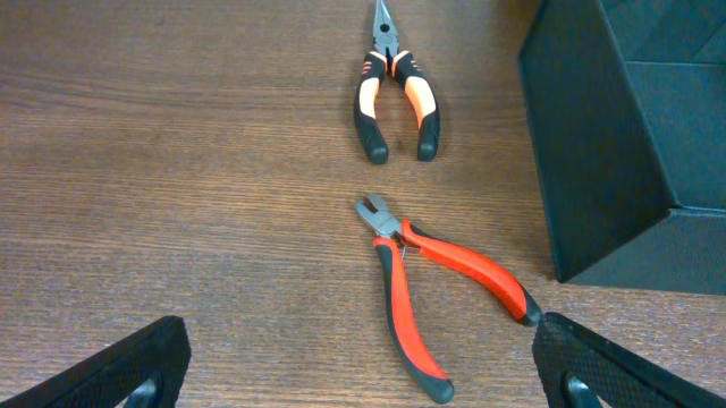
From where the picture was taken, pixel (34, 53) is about 0.288 m away.
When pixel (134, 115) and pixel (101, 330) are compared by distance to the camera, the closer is pixel (101, 330).
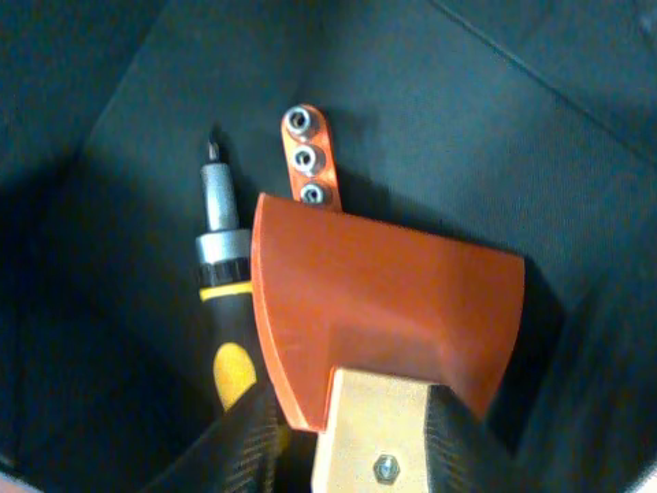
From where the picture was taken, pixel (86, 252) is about 0.191 m away.
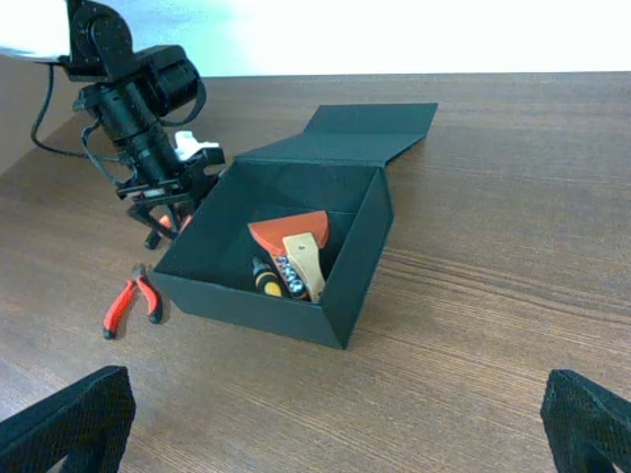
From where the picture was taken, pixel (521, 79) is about 0.628 m away.
